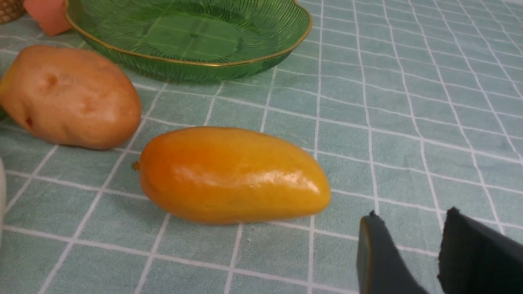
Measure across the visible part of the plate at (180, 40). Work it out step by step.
Real size ≈ 19.5 cm
Edge pixels: (85, 41), (302, 41)
Apparent size = 302 - 85 = 217 px
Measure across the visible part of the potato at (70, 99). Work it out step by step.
Real size ≈ 6.6 cm
Edge pixels: (64, 144), (77, 49)
Apparent size = sqrt((77 - 64)^2 + (144 - 49)^2) = 96 px
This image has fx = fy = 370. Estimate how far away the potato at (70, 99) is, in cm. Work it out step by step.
Depth = focal length * real size / apparent size = 370 * 6.6 / 96 = 25.4 cm
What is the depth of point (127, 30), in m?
0.398
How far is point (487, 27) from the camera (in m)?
0.558
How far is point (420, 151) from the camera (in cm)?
32.6
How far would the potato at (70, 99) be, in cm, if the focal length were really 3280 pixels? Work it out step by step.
Depth = focal length * real size / apparent size = 3280 * 6.6 / 96 = 225.5 cm
